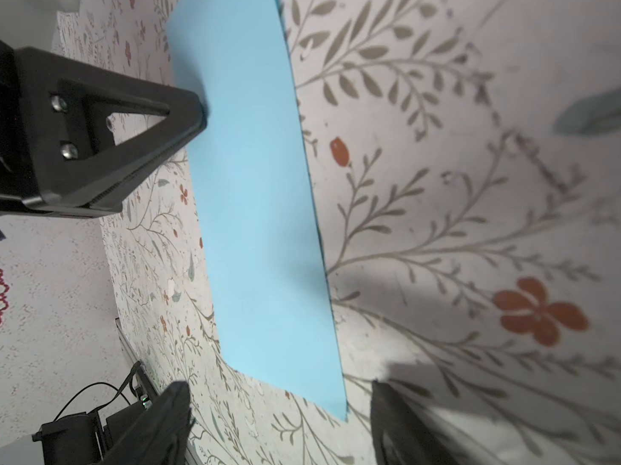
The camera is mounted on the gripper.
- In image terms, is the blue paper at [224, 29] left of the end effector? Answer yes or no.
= yes
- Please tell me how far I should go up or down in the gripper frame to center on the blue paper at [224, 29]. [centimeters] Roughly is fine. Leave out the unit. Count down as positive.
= -11
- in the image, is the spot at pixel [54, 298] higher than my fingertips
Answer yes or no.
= yes
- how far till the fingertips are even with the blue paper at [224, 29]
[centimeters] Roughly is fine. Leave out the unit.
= 9
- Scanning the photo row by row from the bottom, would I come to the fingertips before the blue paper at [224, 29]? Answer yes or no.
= yes
